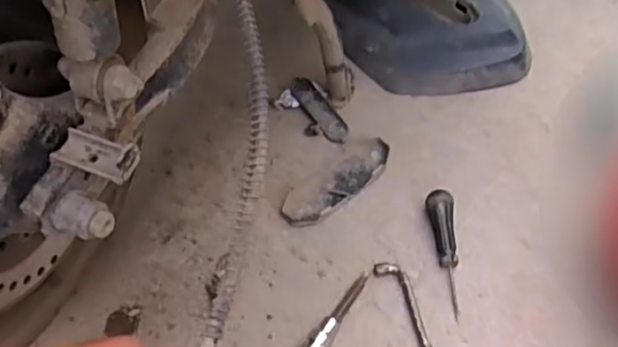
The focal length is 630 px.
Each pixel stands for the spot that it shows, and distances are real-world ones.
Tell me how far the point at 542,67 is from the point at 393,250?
0.978 feet

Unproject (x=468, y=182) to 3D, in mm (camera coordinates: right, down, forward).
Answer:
(162, 9, 644)

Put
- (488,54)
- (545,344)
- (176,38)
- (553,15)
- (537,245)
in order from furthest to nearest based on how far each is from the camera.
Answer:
1. (553,15)
2. (488,54)
3. (537,245)
4. (545,344)
5. (176,38)

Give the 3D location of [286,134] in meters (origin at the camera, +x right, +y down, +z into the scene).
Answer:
(-0.024, -0.043, 0.686)

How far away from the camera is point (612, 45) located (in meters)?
0.74

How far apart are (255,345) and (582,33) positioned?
532 mm

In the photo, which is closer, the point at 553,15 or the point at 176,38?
the point at 176,38

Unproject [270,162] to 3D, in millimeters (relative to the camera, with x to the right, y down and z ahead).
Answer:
(-41, -11, 666)

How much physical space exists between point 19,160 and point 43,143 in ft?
0.06

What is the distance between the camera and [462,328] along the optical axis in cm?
56.1

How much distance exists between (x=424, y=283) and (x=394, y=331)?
0.178 feet

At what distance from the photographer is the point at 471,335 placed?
0.56 meters

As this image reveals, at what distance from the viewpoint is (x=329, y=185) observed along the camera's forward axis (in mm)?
644

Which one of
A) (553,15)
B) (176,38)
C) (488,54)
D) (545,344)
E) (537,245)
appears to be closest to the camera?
(176,38)

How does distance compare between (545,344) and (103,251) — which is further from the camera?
(103,251)

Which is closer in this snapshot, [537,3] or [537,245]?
[537,245]

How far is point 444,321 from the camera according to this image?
0.56 metres

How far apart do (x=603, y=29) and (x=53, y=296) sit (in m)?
0.67

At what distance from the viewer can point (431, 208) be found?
0.61 metres

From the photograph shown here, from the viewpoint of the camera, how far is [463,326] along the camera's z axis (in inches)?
22.13

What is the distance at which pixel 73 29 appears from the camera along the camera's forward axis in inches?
12.57

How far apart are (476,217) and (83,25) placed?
430mm

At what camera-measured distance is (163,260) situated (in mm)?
614
